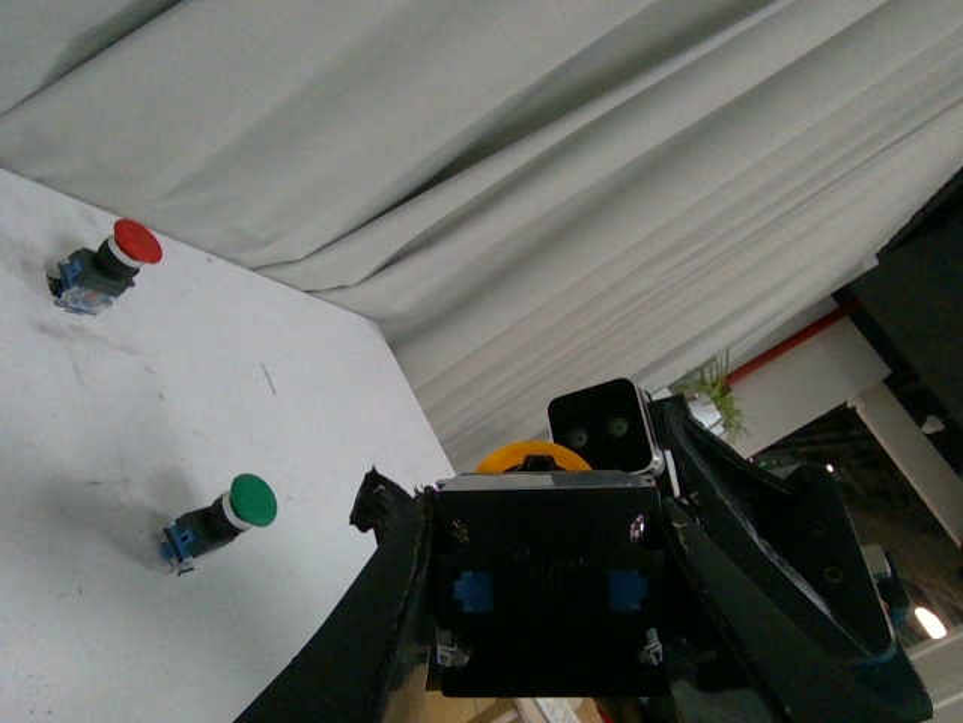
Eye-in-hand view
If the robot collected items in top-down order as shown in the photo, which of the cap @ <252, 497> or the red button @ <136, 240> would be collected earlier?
The red button.
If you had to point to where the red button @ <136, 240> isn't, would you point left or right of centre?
Right.
